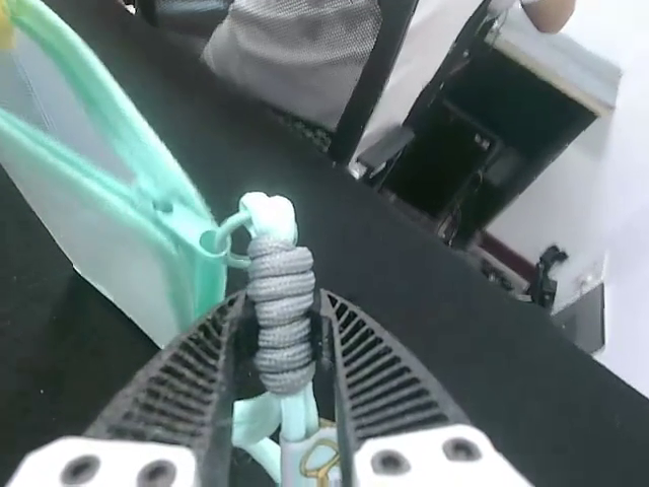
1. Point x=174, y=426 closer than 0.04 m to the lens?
No.
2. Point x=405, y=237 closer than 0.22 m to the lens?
No.
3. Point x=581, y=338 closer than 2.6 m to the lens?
Yes.
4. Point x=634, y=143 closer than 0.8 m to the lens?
No.
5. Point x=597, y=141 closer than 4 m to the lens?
Yes.
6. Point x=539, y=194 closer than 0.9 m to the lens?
No.
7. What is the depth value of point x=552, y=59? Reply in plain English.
Approximately 1.34 m.
